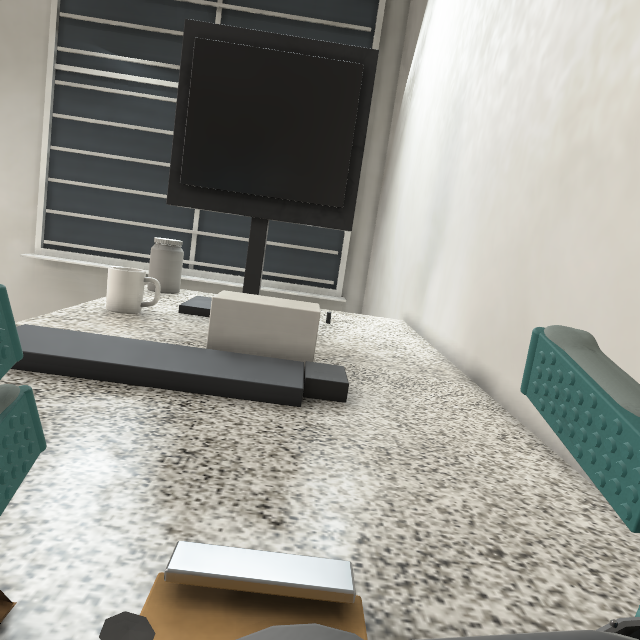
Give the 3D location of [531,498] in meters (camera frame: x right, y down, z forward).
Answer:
(0.199, 0.168, 0.511)

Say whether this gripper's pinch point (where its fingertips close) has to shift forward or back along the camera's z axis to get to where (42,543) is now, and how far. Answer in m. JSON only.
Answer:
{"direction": "forward", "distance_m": 0.206}

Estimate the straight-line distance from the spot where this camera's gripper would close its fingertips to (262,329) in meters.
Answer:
0.72

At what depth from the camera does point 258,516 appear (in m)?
0.41

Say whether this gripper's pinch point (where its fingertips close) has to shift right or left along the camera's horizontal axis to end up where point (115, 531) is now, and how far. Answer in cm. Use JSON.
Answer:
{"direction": "left", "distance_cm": 12.8}

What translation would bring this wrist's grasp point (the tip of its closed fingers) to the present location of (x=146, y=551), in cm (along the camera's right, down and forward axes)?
(-10.2, 13.6, 21.4)

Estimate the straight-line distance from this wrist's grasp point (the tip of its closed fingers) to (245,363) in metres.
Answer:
0.64

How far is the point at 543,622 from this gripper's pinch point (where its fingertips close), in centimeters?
30.3

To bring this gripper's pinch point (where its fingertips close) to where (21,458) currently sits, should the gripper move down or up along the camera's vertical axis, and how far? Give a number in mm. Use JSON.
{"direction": "down", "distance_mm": 21}

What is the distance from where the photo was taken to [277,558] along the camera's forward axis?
12.36 inches

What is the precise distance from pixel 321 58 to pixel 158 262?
683 millimetres

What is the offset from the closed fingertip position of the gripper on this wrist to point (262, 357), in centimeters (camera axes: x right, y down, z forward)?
(-7.8, 4.5, 68.2)

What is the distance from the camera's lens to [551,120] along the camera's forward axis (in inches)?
31.50

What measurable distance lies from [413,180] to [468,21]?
55.4cm

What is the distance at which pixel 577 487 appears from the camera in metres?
0.55

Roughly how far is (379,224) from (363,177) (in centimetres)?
29.7

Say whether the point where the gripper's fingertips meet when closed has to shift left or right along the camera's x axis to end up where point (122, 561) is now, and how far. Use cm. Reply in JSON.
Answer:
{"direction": "left", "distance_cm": 11.2}

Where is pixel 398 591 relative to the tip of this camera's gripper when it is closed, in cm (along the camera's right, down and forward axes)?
(5.8, 16.0, 21.0)

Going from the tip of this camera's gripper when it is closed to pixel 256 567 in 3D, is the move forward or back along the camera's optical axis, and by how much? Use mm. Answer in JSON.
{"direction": "forward", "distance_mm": 171}

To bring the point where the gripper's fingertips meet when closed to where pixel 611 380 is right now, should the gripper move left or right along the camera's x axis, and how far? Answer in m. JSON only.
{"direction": "right", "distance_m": 0.067}
